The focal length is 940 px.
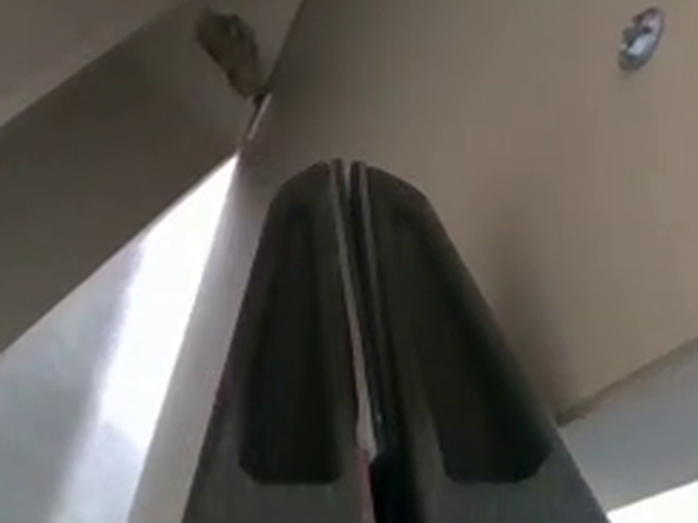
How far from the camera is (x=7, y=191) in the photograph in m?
0.622

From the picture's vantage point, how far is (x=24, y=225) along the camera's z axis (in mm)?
620

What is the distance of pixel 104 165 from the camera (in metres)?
0.662

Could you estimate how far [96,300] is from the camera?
779 millimetres

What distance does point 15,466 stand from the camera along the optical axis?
2.295ft

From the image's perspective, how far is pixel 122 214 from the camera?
65.3 cm

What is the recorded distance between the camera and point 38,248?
2.030ft

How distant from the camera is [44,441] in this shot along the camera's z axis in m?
0.718

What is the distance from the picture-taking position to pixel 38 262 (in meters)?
0.615
